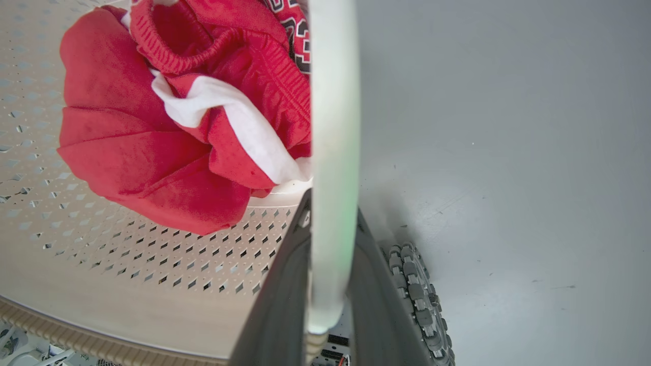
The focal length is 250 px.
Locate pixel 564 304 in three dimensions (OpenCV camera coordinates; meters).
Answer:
(0.464, 0.239, 0.453)

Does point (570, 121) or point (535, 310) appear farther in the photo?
point (535, 310)

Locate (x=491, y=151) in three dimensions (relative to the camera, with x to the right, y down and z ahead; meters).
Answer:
(0.272, -0.046, 0.400)

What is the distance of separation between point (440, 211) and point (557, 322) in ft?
1.120

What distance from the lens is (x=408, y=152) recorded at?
0.430 metres

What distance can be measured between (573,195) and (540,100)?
6.67 inches

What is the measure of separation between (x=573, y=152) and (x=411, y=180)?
0.817 feet

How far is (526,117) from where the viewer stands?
1.230 feet

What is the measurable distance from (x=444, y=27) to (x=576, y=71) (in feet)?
0.664

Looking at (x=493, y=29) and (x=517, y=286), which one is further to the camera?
(x=517, y=286)

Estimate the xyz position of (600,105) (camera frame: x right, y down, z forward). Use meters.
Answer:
(0.415, -0.110, 0.351)

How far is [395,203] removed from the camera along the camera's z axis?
1.527 feet

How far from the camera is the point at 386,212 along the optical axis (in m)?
0.475

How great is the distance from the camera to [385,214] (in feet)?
1.565

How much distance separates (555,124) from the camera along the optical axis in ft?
1.214

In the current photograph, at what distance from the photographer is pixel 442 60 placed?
0.377 m

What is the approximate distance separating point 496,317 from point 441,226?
239 mm

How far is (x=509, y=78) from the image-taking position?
364 mm

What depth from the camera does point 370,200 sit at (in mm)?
476

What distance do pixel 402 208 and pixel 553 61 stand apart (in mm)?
316
